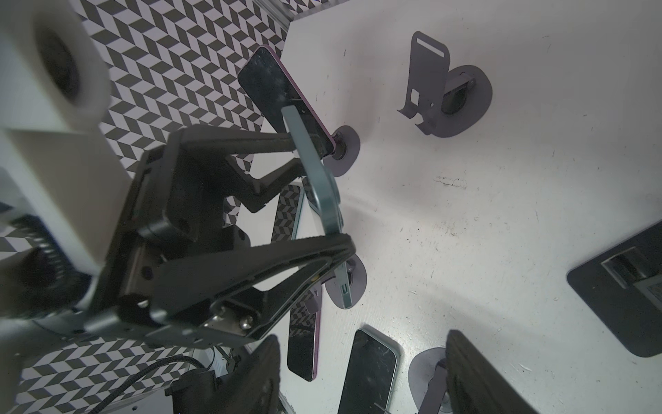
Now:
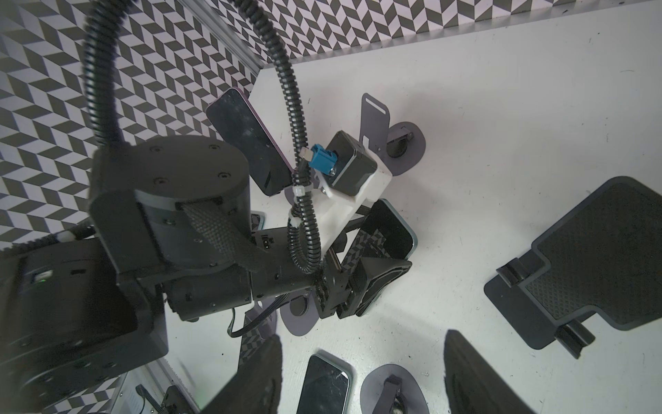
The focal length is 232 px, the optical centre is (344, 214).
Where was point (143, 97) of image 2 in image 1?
[181, 68]
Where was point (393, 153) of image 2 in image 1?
[448, 109]
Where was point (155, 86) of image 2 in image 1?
[190, 56]
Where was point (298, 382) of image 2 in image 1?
[345, 352]
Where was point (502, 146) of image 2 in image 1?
[611, 86]
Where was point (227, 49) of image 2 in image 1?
[254, 3]
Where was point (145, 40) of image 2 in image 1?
[175, 5]
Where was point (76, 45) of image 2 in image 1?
[114, 20]
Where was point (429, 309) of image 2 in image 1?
[490, 295]
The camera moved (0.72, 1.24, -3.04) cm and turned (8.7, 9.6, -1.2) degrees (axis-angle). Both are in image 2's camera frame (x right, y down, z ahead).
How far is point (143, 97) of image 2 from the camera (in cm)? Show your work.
Same point in image 1: (181, 68)
Lens distortion: small, but non-square pixels can throw off triangulation
Depth by eye ~ 52.1 cm
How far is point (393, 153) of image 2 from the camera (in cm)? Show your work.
Same point in image 1: (448, 109)
Lens distortion: small
Corrected for the turn = (448, 109) rotated by (-8.7, -9.6, 1.2) degrees = (402, 155)
Disparity in x = 402 - 393 = 9 px, too small to triangulate
Depth by eye ~ 36.4 cm
